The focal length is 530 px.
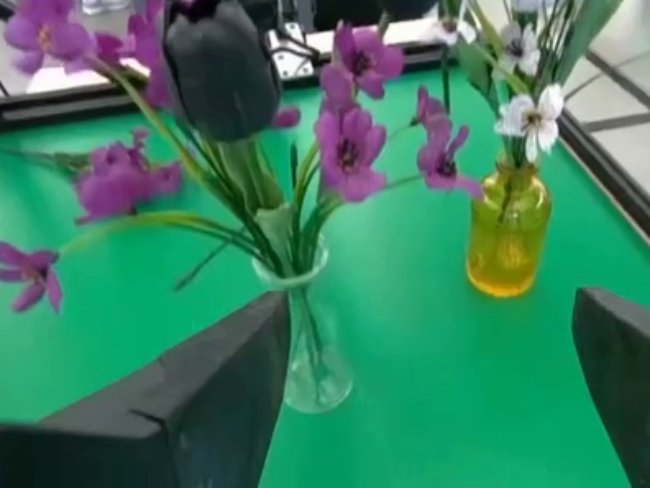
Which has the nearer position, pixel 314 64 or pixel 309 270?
pixel 309 270

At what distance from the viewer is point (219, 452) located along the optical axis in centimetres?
7.4

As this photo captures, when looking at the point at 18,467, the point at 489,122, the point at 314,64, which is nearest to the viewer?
the point at 18,467

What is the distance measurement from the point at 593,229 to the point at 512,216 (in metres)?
0.160

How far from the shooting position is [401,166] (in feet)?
2.051

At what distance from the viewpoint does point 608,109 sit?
2.425m

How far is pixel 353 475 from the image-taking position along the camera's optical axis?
14.64 inches

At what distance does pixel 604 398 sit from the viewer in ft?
0.296

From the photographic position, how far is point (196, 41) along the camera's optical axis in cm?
14.7

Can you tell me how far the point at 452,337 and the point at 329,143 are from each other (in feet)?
0.961

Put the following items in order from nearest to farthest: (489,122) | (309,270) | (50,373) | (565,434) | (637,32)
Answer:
(309,270) → (565,434) → (50,373) → (489,122) → (637,32)

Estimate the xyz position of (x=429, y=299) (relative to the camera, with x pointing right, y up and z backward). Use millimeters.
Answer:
(95, -50, -474)

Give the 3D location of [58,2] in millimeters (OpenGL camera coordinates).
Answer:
(-97, 88, -199)

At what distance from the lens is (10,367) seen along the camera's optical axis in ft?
1.563

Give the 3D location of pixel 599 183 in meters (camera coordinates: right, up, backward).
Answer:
(0.311, 0.068, -0.570)

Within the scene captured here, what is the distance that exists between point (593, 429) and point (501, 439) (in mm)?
68

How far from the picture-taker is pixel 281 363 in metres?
0.102

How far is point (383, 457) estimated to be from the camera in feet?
1.238

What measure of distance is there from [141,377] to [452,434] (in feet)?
1.158

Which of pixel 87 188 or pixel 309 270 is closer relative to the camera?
pixel 87 188

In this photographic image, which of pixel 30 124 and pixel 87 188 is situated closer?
pixel 87 188

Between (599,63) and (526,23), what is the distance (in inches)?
117.28

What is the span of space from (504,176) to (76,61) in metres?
0.308
